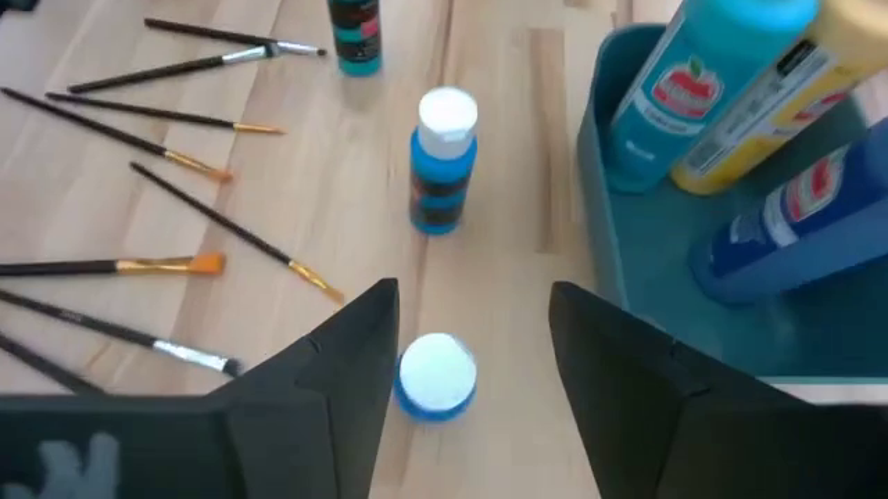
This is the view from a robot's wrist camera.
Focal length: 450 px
### Quick one: lateral offset from the jaws to the blue bottle @ column 440, row 374 in meters? Reply in plain English.
0.011 m to the left, approximately.

### What left/right and up/down correction puts the yellow bottle @ column 777, row 117 dead ahead of the jaws in meters? Reply in plain English.
It needs 0.166 m to the right and 0.040 m up.

### How far does the arm still need to advance before the fingertips are even with the blue bottle @ column 440, row 374 in meters? Reply in plain English.
Approximately 0.035 m.

